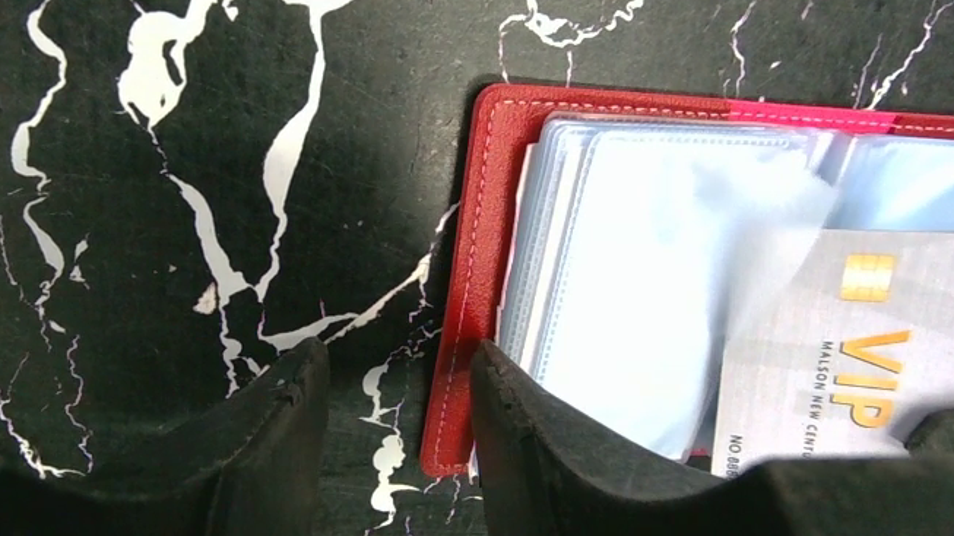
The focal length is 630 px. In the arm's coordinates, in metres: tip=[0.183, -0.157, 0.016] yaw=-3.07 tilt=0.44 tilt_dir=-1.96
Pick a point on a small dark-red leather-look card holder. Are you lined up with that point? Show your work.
Small dark-red leather-look card holder: pixel (482, 209)
Going straight down, the gripper lands at: (393, 339)
Error right in the image ≈ 0.018 m
Error up in the image ≈ 0.034 m
Image right, in the arm's axes = (cos(yaw), sin(yaw)) = (cos(-3.07), sin(-3.07)) = (-0.997, -0.072)
Image up, in the arm's axes = (-sin(yaw), cos(yaw)) = (0.072, -0.997)
Move = error right · image right + error up · image up = 0.018 · (-0.997, -0.072) + 0.034 · (0.072, -0.997) = (-0.015, -0.035) m
New position = tip + move = (0.183, -0.157) + (-0.015, -0.035) = (0.168, -0.192) m
Distance to move = √((-0.015)² + (-0.035)²) = 0.038 m
Lined up (within 0.02 m)? 0.038 ≥ 0.02, so no
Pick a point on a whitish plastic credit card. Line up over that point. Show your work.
Whitish plastic credit card: pixel (887, 341)
Going straight down, the gripper lands at: (393, 339)
Error right in the image ≈ 0.107 m
Error up in the image ≈ 0.006 m
Image right, in the arm's axes = (cos(yaw), sin(yaw)) = (cos(-3.07), sin(-3.07)) = (-0.997, -0.072)
Image up, in the arm's axes = (-sin(yaw), cos(yaw)) = (0.072, -0.997)
Move = error right · image right + error up · image up = 0.107 · (-0.997, -0.072) + 0.006 · (0.072, -0.997) = (-0.106, -0.014) m
New position = tip + move = (0.183, -0.157) + (-0.106, -0.014) = (0.077, -0.171) m
Distance to move = √((-0.106)² + (-0.014)²) = 0.107 m
Lined up before the move (within 0.02 m)? 0.107 ≥ 0.02, so no
